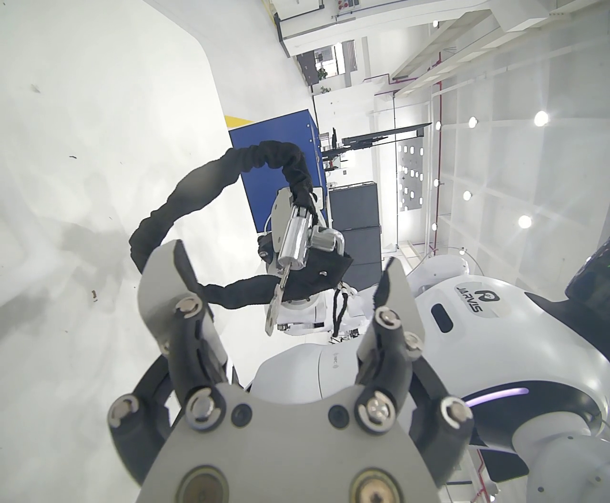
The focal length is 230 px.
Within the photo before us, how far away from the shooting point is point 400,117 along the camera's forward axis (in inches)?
256.79

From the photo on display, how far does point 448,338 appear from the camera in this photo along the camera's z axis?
0.36m

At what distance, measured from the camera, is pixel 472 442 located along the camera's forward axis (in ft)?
1.09

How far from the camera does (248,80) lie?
8.997ft

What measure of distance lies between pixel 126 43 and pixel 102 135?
0.17m

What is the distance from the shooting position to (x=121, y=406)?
6.9 centimetres

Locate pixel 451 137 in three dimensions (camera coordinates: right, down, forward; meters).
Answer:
(4.202, -3.097, 5.774)

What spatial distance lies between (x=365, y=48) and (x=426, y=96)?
2193mm

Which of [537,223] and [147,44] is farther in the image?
[537,223]

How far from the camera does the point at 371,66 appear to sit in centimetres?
609.4

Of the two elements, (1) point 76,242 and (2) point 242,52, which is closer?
(1) point 76,242

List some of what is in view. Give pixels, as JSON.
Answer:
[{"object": "key", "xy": [275, 306]}, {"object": "cable lock", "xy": [291, 234]}]

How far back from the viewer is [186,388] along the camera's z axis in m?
0.07

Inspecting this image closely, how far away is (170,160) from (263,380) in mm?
510

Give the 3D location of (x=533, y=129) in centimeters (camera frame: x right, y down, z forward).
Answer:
(430.9, -224.2, 366.9)

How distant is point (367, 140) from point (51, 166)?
272.0cm

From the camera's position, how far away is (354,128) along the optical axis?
670.5 centimetres
